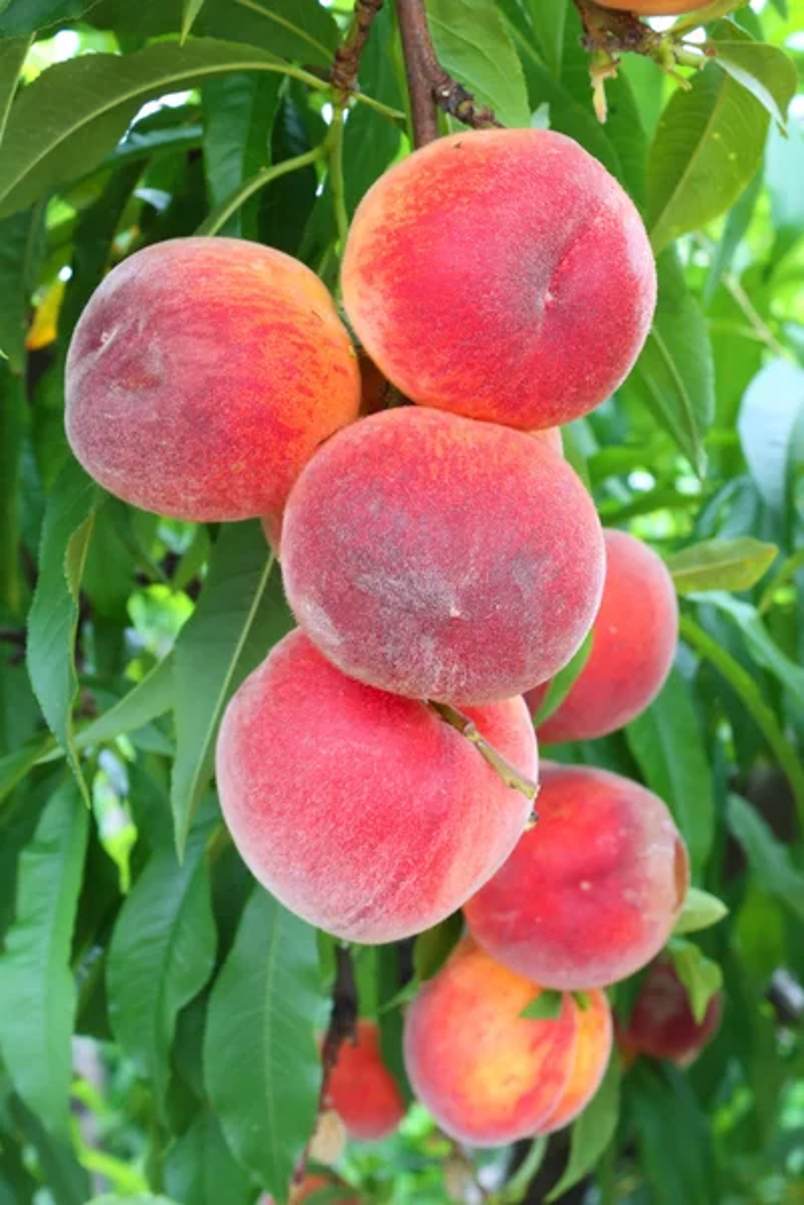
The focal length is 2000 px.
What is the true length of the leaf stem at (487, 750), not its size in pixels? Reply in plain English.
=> I'd say 3.6cm.
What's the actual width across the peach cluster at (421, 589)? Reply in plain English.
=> 12.3cm
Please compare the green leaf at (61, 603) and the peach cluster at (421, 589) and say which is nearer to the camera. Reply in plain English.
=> Going with the peach cluster.
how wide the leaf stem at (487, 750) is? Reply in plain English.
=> About 0.4cm, judging by the image.
